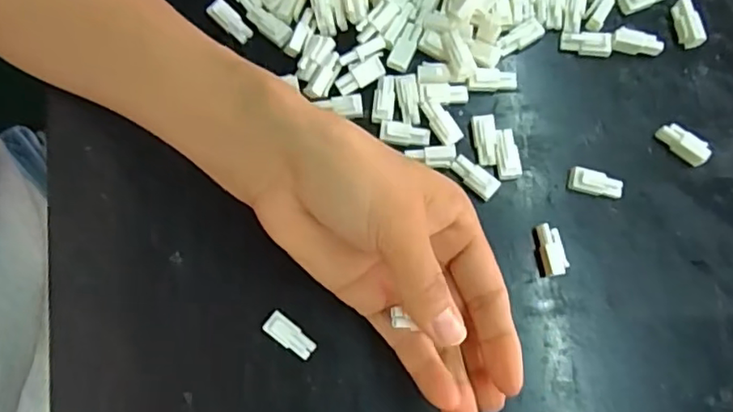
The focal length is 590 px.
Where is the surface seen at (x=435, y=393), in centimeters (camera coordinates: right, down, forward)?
(2.7, 7.4, 23.2)

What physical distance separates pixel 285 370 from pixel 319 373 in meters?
0.016

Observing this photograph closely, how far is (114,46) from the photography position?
258mm

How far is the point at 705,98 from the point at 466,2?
135mm

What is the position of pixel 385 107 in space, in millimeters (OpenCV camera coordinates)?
(9, -49, 293)

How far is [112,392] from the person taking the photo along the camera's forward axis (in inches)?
11.16

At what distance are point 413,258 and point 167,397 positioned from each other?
14.1cm

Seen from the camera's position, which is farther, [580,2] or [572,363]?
[580,2]

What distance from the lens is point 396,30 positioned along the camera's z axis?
0.299 metres

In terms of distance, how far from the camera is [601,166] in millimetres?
292

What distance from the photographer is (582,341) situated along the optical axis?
0.916 ft

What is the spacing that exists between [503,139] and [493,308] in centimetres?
9.1

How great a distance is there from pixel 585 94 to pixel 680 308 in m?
0.116

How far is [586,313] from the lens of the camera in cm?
28.2

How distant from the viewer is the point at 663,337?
0.920 feet

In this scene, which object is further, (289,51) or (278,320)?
(289,51)

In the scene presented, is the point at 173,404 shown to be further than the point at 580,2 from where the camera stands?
No

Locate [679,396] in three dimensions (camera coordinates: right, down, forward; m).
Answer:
(0.146, 0.089, 0.276)

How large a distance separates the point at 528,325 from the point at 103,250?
213mm

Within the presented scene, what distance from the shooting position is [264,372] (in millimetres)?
275

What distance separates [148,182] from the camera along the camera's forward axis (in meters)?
0.296
